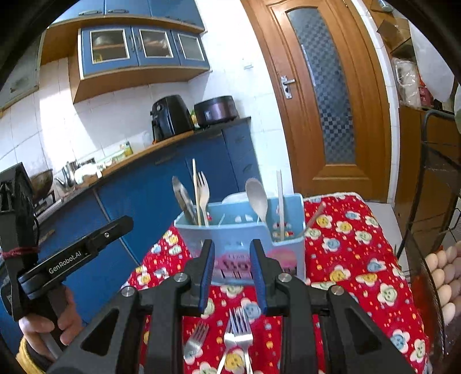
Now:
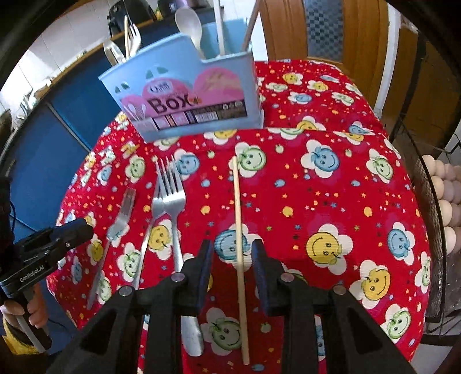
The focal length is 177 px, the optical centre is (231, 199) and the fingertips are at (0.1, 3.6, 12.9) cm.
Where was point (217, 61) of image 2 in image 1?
[282, 245]
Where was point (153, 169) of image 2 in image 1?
[222, 311]
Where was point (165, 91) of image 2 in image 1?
[240, 259]
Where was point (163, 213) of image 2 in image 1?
[235, 345]
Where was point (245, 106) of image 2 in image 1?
[296, 270]
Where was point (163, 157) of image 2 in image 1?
[232, 304]
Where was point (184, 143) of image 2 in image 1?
[248, 294]
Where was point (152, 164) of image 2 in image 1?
[222, 307]
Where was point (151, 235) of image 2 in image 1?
[227, 359]
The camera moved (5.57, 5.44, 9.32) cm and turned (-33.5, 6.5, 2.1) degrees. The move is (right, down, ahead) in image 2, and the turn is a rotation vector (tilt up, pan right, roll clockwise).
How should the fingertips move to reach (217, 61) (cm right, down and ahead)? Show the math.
In image 1: (282, 245)
Lens distortion: too large to triangulate
Estimated depth ≈ 12.9 cm
Right of the camera ≈ -1.3 cm
Down from the camera ≈ -13.0 cm
From the fingertips = (right, down, depth) - fingertips = (-1.3, -13.0, 12.9) - (0.1, 3.6, 12.9) = (-1.4, -16.6, 0.0) cm
Is that point where the fingertips would close? no
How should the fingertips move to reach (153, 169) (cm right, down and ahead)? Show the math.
In image 1: (222, 311)
Lens distortion: too large to triangulate
Estimated depth ≈ 20.3 cm
Right of the camera ≈ -9.7 cm
Down from the camera ≈ -3.8 cm
From the fingertips = (right, down, depth) - fingertips = (-9.7, -3.8, 20.3) - (0.1, 3.6, 12.9) = (-9.8, -7.4, 7.4) cm
Is that point where the fingertips would close? no
